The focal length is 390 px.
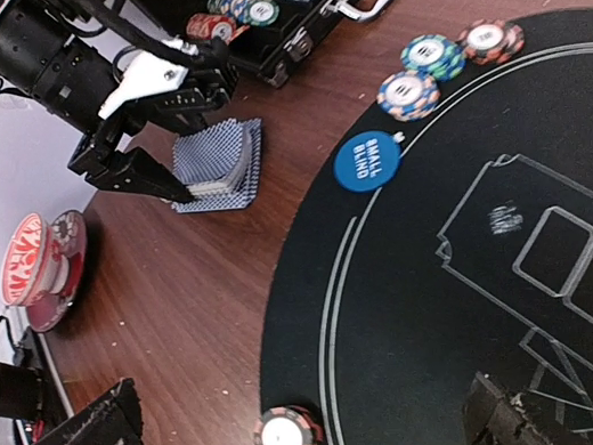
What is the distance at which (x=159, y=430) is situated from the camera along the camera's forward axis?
0.27m

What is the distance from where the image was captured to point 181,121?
29.7cm

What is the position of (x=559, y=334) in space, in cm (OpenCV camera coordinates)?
(13.9, 6.2, 16.8)

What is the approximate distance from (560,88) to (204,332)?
31.8cm

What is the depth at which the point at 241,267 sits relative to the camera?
0.959 ft

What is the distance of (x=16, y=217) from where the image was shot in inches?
17.83

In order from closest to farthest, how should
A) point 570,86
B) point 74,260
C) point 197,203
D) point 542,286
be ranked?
point 542,286 → point 570,86 → point 197,203 → point 74,260

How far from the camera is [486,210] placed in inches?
8.48

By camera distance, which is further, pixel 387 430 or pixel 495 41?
pixel 495 41

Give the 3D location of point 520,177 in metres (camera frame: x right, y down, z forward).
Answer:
(0.139, -0.026, 0.211)

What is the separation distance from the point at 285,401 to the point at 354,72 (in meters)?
0.27

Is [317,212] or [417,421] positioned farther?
[317,212]

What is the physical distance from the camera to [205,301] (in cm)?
29.6

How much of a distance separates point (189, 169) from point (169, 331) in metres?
0.14

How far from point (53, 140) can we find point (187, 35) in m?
0.23

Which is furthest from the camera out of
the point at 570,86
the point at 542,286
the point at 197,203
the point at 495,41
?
the point at 197,203

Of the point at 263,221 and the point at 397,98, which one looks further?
the point at 263,221

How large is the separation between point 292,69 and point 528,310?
0.29 metres

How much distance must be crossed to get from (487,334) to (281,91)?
0.28 m

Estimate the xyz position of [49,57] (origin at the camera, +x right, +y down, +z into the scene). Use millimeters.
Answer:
(-166, -107, 206)

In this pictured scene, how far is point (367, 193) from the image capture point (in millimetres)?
261

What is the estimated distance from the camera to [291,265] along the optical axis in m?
0.27

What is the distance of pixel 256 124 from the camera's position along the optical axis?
0.34 meters
